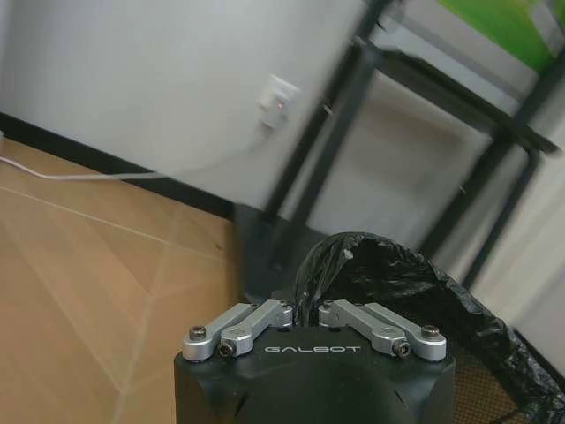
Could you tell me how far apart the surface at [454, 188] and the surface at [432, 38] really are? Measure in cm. Somewhere around 47.2 cm.
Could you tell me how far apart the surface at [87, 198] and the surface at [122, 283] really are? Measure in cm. Somewhere around 30.0 cm.
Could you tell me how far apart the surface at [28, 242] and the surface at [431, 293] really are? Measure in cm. Somewhere around 67.9 cm.
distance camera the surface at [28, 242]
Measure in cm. Somewhere near 62.5 cm.
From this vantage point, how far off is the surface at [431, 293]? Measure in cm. 26.3 cm.
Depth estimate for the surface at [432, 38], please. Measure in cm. About 92.7 cm from the camera.
